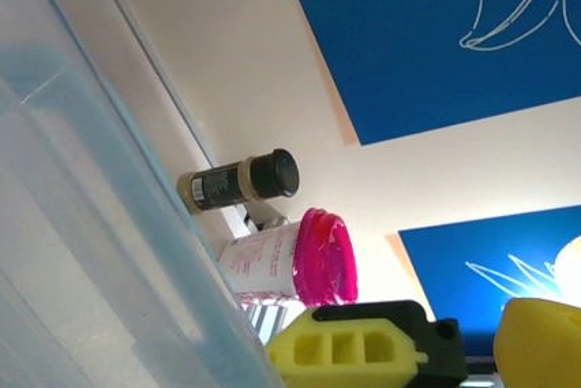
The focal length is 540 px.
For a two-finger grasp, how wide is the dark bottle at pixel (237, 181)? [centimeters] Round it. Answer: That'd be about 4 cm.
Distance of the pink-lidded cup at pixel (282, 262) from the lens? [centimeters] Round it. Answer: Close to 46 cm.
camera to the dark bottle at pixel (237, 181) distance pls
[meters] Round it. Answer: Looks like 0.46 m.
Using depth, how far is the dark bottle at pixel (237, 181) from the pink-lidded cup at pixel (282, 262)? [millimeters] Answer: 82 mm or so.
